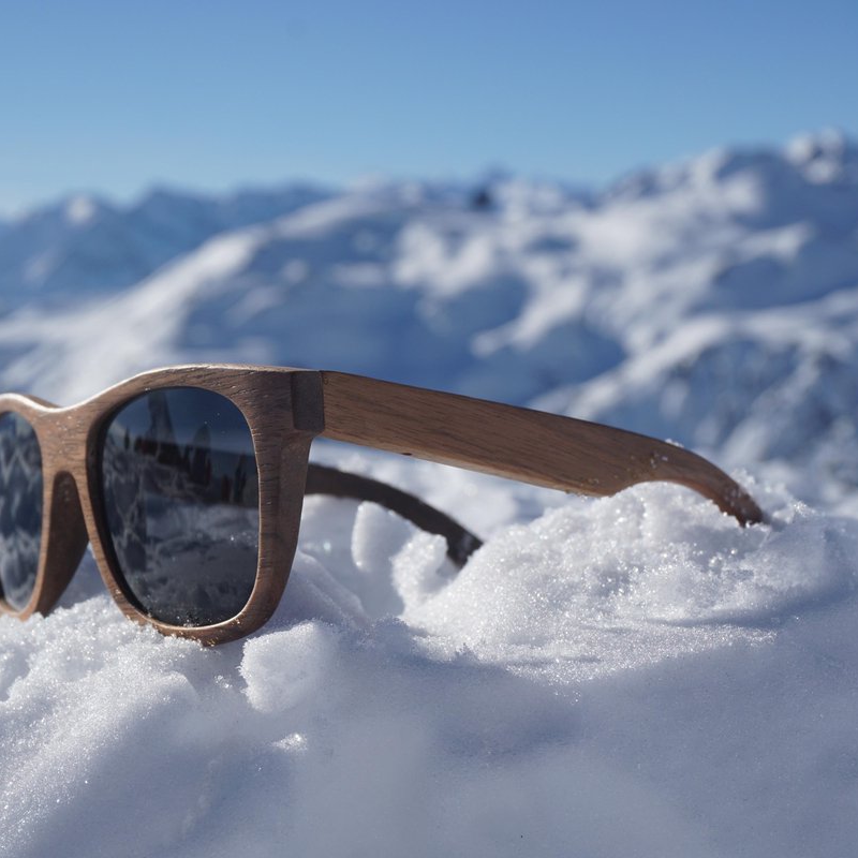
Looking at the wooden temple arm at (518,441), how wide is it, in centimeters?
It's about 1.3 cm across.
What's the depth to the wooden sunglasses at (253,482), in centimeters?
Depth: 24.3 cm.
What's the depth of the dark tinted lens at (182,505) in this frame, in centimeters?
Roughly 25.7 cm from the viewpoint.
